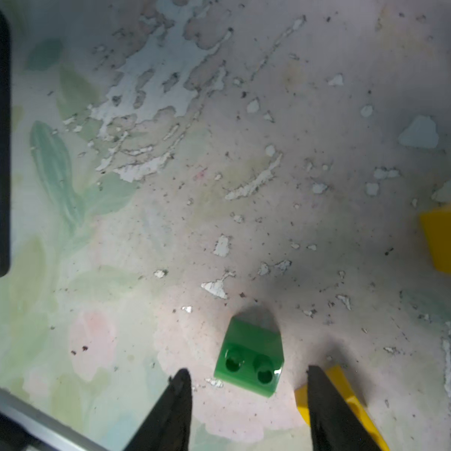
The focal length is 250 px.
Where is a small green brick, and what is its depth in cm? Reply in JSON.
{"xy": [249, 360], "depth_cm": 12.5}
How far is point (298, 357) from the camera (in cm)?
15.2
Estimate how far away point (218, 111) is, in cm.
15.1
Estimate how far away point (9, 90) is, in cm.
15.8
